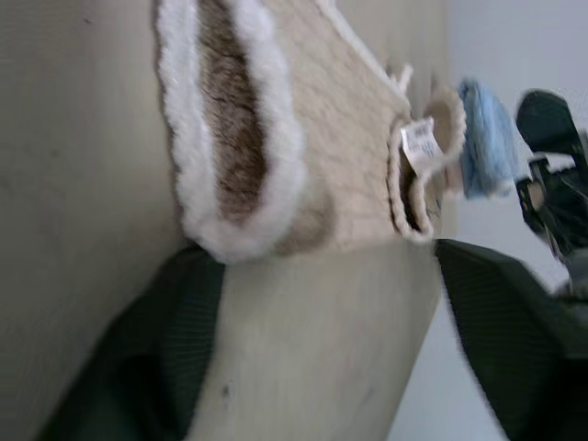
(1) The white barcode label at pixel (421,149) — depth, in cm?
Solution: 25 centimetres
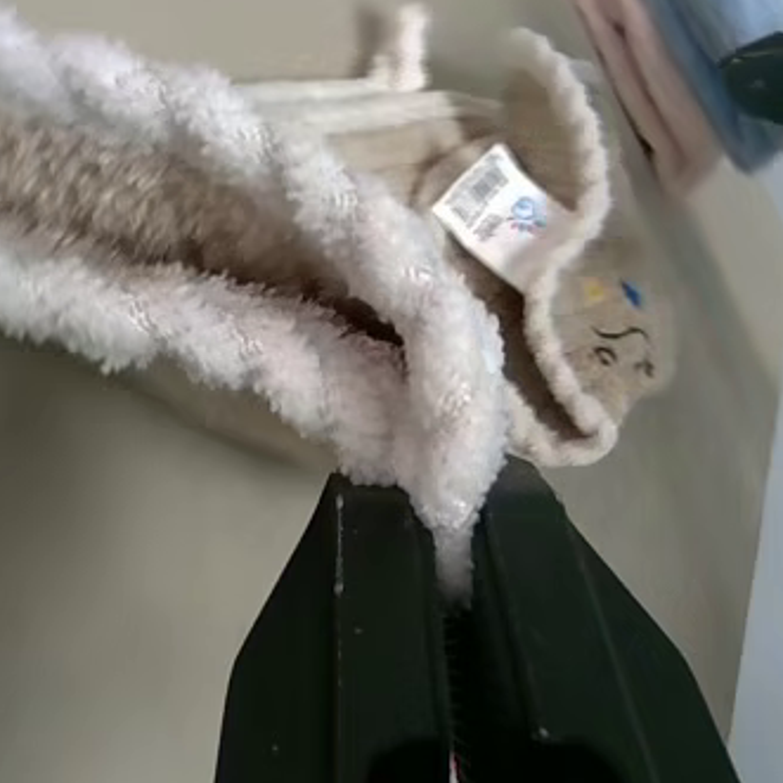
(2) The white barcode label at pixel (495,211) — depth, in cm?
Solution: 25 centimetres
